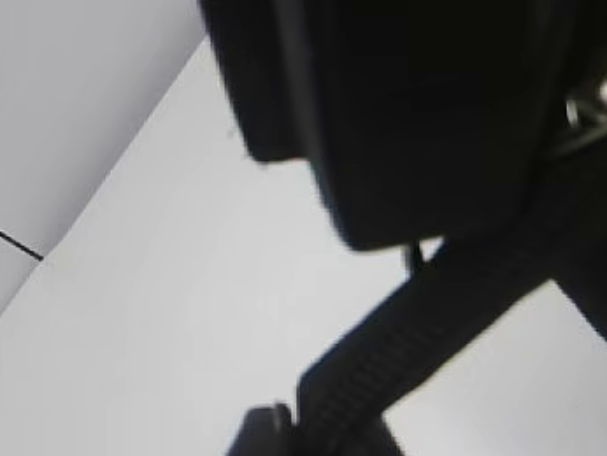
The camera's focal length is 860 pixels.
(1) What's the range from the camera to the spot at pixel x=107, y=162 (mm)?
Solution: 804 millimeters
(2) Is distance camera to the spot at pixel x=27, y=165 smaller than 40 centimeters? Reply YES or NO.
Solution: NO
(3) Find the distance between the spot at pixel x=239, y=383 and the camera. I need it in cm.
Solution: 45.2 centimeters
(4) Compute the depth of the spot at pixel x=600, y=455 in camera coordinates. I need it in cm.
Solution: 27.1 centimeters
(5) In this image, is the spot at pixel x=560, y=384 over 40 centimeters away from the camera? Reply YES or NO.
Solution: NO
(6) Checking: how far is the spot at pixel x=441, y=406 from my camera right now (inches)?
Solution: 13.1 inches
